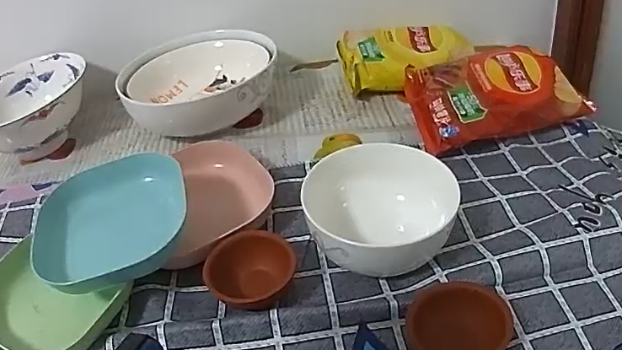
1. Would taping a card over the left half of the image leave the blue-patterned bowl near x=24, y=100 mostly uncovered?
No.
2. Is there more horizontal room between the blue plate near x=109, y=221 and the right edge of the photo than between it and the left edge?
Yes.
